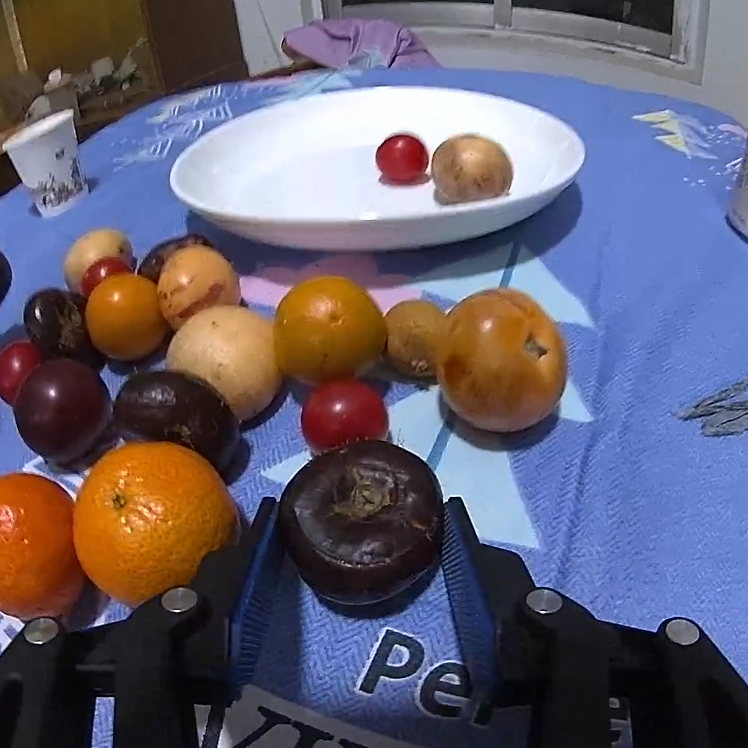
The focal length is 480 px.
[request] How much jaw opening does the dark brown mangosteen @ (362, 521) require (mm)? Leave out the unit.
[reply] 41
[request] Depth of the large orange @ (153, 521) from the viewer (mm)? Leave out the unit.
[reply] 102
[request] Depth estimate for the dark brown mangosteen @ (362, 521), please. [mm] Leave out the unit.
[reply] 111
